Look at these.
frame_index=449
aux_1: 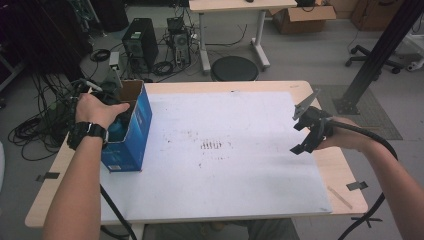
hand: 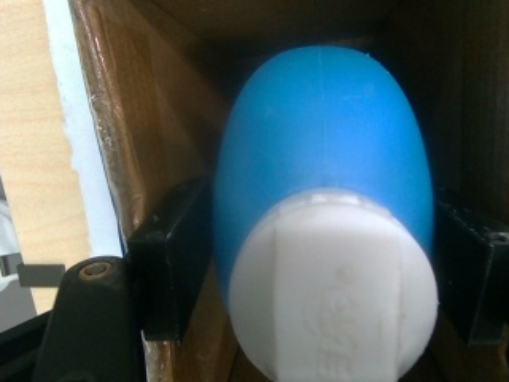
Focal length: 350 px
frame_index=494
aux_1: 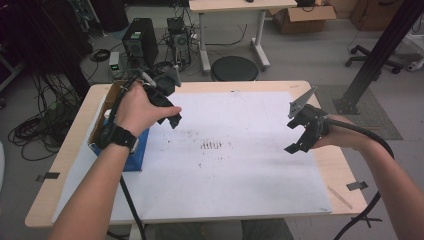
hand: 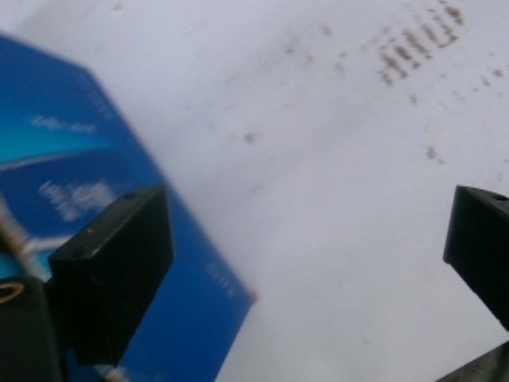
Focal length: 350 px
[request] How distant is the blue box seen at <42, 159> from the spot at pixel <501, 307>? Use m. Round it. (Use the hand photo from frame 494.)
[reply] 0.20 metres.
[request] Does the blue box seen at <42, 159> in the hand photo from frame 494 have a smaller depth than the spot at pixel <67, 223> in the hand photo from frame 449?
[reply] Yep.
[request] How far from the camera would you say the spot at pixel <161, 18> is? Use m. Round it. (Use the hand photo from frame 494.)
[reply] 0.29 metres.
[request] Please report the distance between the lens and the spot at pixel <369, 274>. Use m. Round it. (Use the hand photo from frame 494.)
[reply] 0.28 metres.
